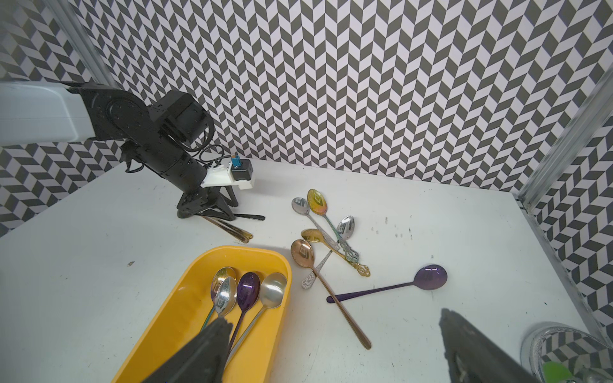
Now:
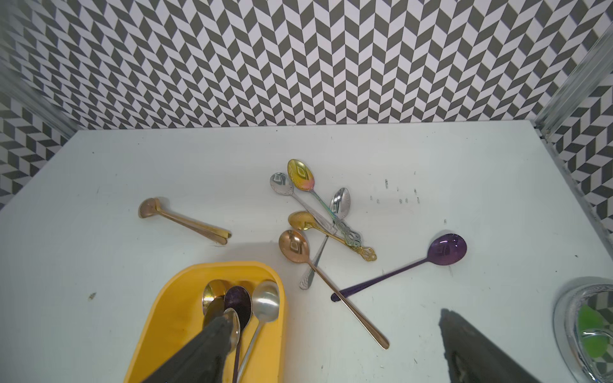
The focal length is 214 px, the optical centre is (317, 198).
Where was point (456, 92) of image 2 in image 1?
[449, 161]
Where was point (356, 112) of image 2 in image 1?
[369, 165]
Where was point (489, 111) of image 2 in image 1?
[478, 181]
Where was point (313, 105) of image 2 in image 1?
[335, 153]
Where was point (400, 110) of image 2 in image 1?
[404, 169]
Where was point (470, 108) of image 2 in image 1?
[462, 176]
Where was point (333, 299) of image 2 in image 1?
[329, 301]
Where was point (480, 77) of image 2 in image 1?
[468, 152]
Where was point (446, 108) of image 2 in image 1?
[442, 173]
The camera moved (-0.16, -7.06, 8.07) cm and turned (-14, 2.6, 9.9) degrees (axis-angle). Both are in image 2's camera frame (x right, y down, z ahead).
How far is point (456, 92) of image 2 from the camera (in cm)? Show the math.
Same point in image 1: (449, 161)
Lens distortion: small, but non-square pixels can throw off triangulation
Estimated depth ≈ 43.0 cm
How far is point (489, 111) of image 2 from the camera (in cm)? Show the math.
Same point in image 1: (478, 181)
Lens distortion: small
Corrected for the turn = (478, 181) rotated by (14, -2.6, -9.9) degrees = (463, 100)
Parallax in x = 463 - 489 = -26 px
Pixels from centre = 463 - 317 = 146 px
Depth = (focal length * move right - pixels from centre * move ahead) / parallax = (214 * (-0.16) - 146 * 8.07) / (-26) = (-34.24 - 1178.22) / (-26) = -1212.46 / (-26) = 46.6 cm
